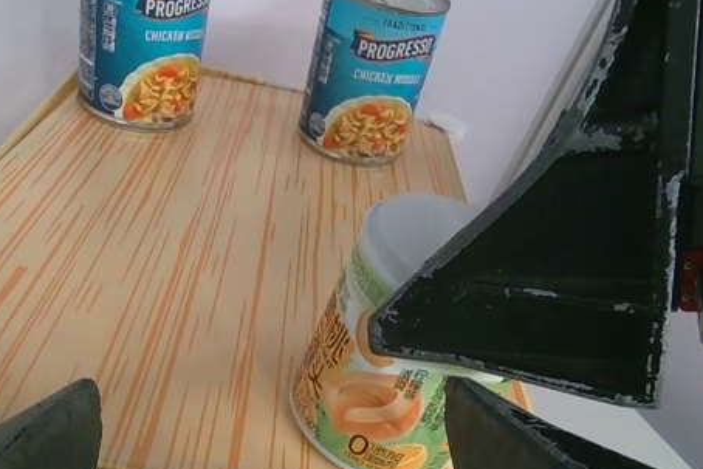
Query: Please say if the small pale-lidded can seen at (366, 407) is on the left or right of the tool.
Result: Right
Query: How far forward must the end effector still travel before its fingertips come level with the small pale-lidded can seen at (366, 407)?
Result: About 1.3 inches
